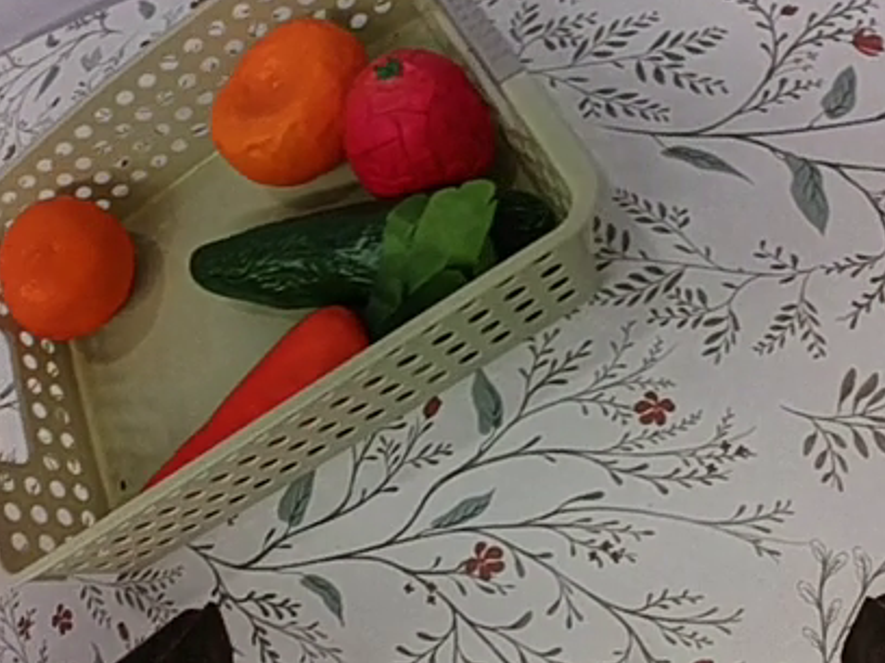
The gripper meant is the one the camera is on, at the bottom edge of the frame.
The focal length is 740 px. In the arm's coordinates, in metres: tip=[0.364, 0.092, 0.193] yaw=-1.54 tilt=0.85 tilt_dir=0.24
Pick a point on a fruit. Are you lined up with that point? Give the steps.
Fruit: at (276, 115)
Going straight down, the gripper lands at: (651, 589)
Offset right in the image ≈ -0.142 m
Offset up in the image ≈ 0.196 m
Image right, in the arm's axes = (cos(yaw), sin(yaw)) = (cos(-1.54), sin(-1.54)) = (0.031, -1.000)
Image up, in the arm's axes = (-sin(yaw), cos(yaw)) = (1.000, 0.031)
Move = offset right × image right + offset up × image up = -0.142 × (0.031, -1.000) + 0.196 × (1.000, 0.031) = (0.192, 0.148) m
Goal = tip + move = (0.364, 0.092) + (0.192, 0.148) = (0.556, 0.240) m
Distance to move = √(0.192² + 0.148²) = 0.242 m
Lined up (within 0.02 m)? 0.242 ≥ 0.02, so no
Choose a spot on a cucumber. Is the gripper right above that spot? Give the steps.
Cucumber: at (315, 258)
Going straight down, the gripper lands at: (651, 589)
Offset right in the image ≈ -0.124 m
Offset up in the image ≈ 0.133 m
Image right, in the arm's axes = (cos(yaw), sin(yaw)) = (cos(-1.54), sin(-1.54)) = (0.031, -1.000)
Image up, in the arm's axes = (-sin(yaw), cos(yaw)) = (1.000, 0.031)
Move = offset right × image right + offset up × image up = -0.124 × (0.031, -1.000) + 0.133 × (1.000, 0.031) = (0.129, 0.128) m
Goal = tip + move = (0.364, 0.092) + (0.129, 0.128) = (0.493, 0.220) m
Distance to move = √(0.129² + 0.128²) = 0.182 m
Lined up (within 0.02 m)? 0.182 ≥ 0.02, so no
